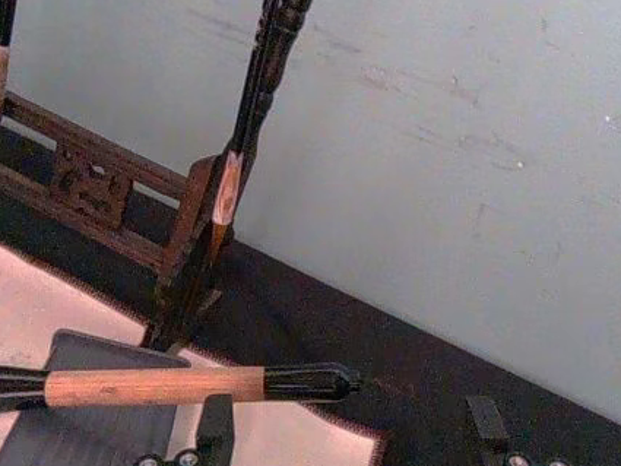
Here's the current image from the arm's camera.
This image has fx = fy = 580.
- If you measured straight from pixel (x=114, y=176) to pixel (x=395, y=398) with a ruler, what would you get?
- 8.8 inches
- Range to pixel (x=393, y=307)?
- 18.8 inches
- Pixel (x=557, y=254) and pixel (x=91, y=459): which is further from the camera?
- pixel (x=557, y=254)
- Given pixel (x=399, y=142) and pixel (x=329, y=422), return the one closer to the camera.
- pixel (x=329, y=422)
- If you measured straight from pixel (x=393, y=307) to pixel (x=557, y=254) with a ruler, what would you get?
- 5.3 inches
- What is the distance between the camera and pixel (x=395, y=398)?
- 14.9 inches
